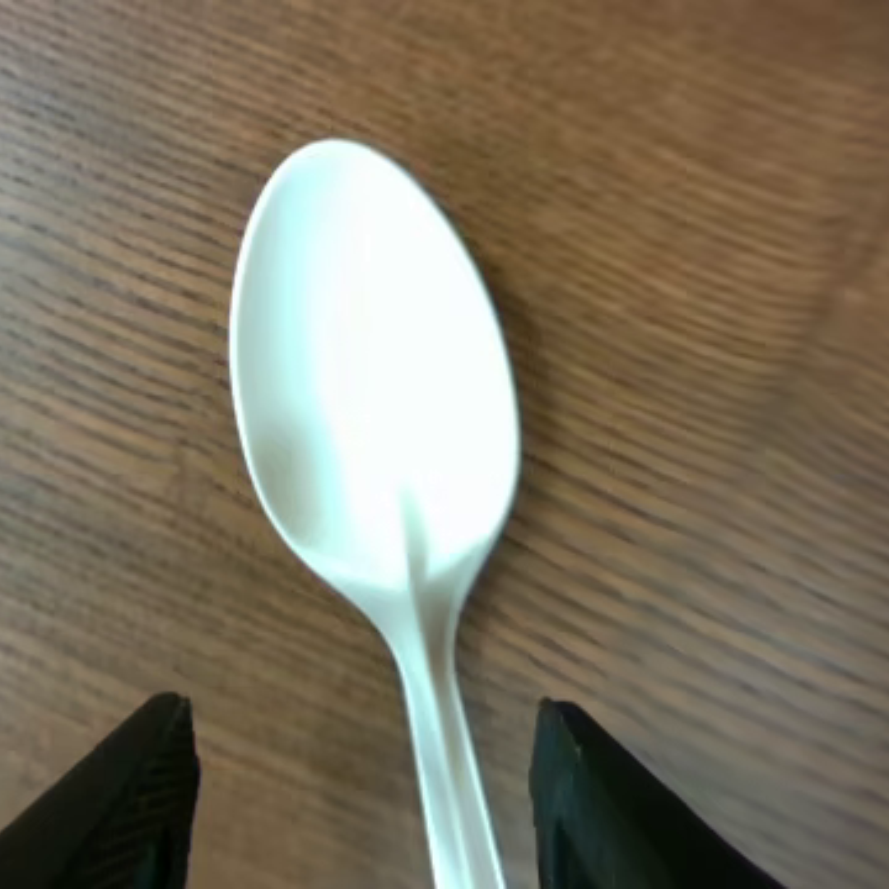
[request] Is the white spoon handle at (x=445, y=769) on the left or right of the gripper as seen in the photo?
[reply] right
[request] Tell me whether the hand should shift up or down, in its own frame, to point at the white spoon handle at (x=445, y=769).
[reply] down
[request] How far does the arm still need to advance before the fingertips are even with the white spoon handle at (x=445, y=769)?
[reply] roughly 1.5 cm
